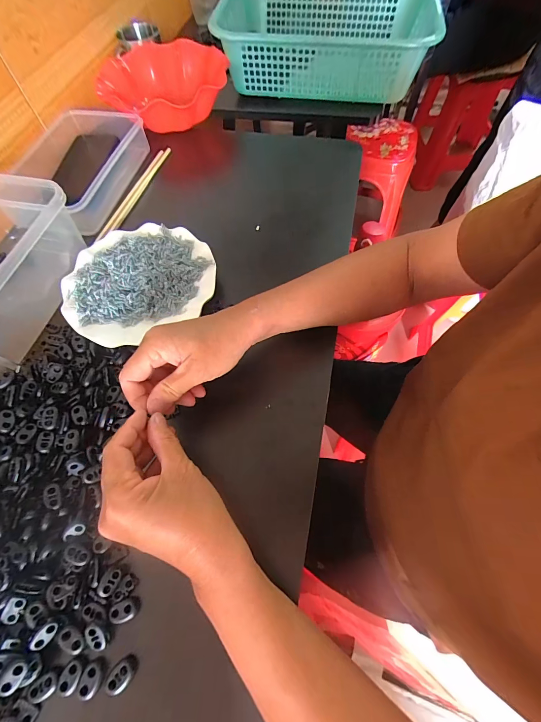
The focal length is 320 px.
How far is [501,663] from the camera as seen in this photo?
0.582 ft

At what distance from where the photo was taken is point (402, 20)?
64.2 centimetres

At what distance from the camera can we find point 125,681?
0.774ft

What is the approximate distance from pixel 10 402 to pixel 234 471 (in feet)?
0.785

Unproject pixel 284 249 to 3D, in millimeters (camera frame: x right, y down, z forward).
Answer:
(20, -165, 470)

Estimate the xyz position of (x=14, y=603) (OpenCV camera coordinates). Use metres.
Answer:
(-0.195, 0.185, 0.242)

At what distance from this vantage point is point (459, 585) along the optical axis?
0.213m

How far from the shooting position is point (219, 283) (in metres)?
0.407

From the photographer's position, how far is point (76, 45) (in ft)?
1.899

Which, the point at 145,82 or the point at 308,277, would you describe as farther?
the point at 145,82

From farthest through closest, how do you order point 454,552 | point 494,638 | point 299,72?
point 299,72
point 454,552
point 494,638

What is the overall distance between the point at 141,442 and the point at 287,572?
0.202m

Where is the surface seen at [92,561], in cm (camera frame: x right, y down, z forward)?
(-14.9, 16.8, 26.6)

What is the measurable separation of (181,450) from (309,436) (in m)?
0.189

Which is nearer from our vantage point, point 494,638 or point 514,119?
point 494,638

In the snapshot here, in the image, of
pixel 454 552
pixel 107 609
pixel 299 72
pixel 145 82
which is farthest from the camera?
pixel 145 82

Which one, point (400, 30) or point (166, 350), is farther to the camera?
point (400, 30)

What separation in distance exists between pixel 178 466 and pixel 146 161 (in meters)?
0.581

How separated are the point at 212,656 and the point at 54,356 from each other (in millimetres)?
319

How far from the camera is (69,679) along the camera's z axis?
23.5cm

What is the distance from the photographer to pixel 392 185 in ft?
3.629

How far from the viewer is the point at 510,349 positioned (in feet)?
0.753

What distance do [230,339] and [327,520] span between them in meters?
0.361
